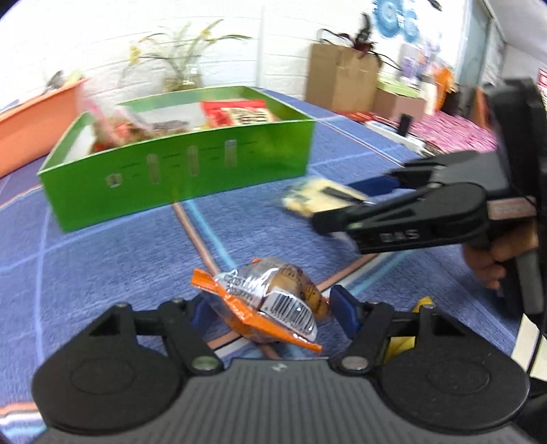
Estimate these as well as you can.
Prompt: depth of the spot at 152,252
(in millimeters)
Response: About 182 millimeters from the camera.

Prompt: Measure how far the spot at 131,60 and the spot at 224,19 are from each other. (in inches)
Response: About 12.4 inches apart.

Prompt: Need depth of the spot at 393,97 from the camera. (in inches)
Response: Its depth is about 33.1 inches.

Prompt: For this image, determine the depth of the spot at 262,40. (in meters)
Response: About 0.666 meters from the camera.

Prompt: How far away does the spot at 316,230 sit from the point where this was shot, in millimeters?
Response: Somewhere near 211 millimeters.

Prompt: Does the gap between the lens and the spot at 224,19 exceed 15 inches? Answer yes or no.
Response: Yes.

